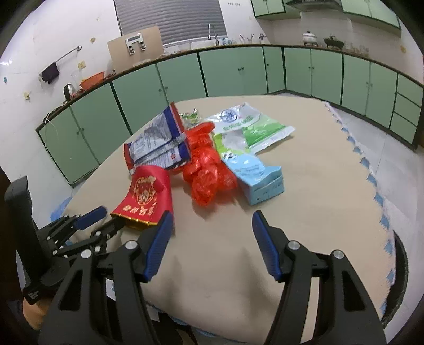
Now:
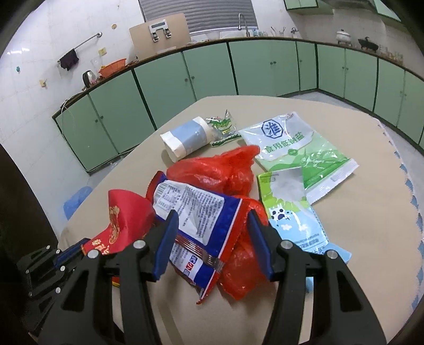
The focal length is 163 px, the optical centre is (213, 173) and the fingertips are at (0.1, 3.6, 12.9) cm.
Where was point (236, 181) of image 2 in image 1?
[202, 143]
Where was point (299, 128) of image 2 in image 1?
[249, 112]
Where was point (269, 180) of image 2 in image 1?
[220, 138]
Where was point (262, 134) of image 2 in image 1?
[221, 120]
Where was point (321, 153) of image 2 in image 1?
[265, 126]
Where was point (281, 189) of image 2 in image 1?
[229, 143]
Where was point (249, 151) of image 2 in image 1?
[208, 126]
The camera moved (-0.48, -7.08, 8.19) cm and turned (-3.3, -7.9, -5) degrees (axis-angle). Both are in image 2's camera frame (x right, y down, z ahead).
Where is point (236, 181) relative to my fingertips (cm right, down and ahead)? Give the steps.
Same point in image 1: (202, 143)
Lens distortion: small
With the camera's turn undone = (202, 143) rotated by (3.3, 7.9, 5) degrees = (228, 133)
Parallax in y = 133 - 181 = -48 px
Pixels from centre = 133 - 173 = -40 px
Depth = (focal length * move down - pixels from centre * move ahead) / parallax = (163 * (-7.08) - (-40) * 8.19) / (-48) = (-1154.04 - (-327.6)) / (-48) = -826.44 / (-48) = 17.2 cm
Right of the camera = (x - centre x) * depth / focal length = (236 - 213) * 17.2 / 163 = 2.4 cm
Down from the camera = (y - centre y) * depth / focal length = (181 - 173) * 17.2 / 163 = 0.8 cm
Offset = (right, down, depth) - fingertips = (2.4, 0.8, 17.2) - (0.1, 3.6, 12.9) = (2.3, -2.8, 4.3) cm
Would closing now pinch that exact spot? no
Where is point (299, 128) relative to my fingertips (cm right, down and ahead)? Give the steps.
Same point in image 1: (249, 112)
Lens distortion: large, but it has little effect on this depth
With the camera's turn undone = (249, 112) rotated by (3.3, 7.9, 5) degrees = (281, 103)
Parallax in y = 103 - 128 = -25 px
Pixels from centre = 103 - 173 = -70 px
Depth = (focal length * move down - pixels from centre * move ahead) / parallax = (163 * (-7.08) - (-70) * 8.19) / (-25) = (-1154.04 - (-573.3)) / (-25) = -580.74 / (-25) = 23.2 cm
Right of the camera: about 14.1 cm
Down from the camera: about -7.5 cm
Offset = (right, down, depth) - fingertips = (14.1, -7.5, 23.2) - (0.1, 3.6, 12.9) = (14.0, -11.1, 10.3) cm
Would closing now pinch that exact spot? no
